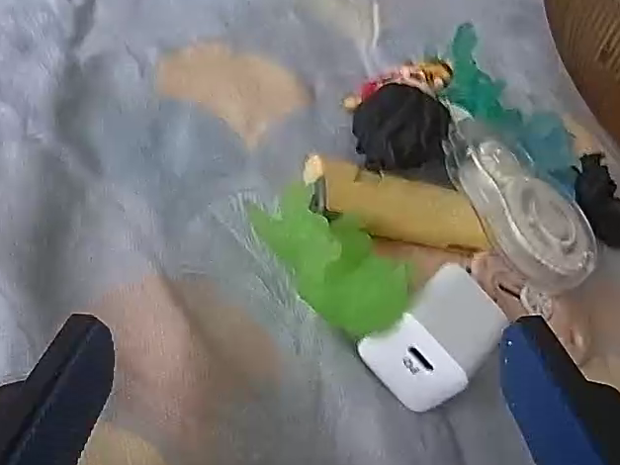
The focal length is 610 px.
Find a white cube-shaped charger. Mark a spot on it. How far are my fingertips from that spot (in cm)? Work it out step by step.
Where the fingertips would meet: at (299, 320), depth ≈ 13.1 cm
White cube-shaped charger: at (425, 359), depth ≈ 14.6 cm
Ahead = object depth - fingertip depth = 14.6 - 13.1 = 1.5 cm
Right of the fingertips ≈ 3.2 cm
Down from the fingertips ≈ 1.5 cm
Distance = √(ahead² + right² + down²) = √(1.5² + 3.2² + 1.5²) = 3.8 cm
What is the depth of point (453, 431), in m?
0.158
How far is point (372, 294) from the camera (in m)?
0.153
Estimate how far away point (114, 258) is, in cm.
14.8
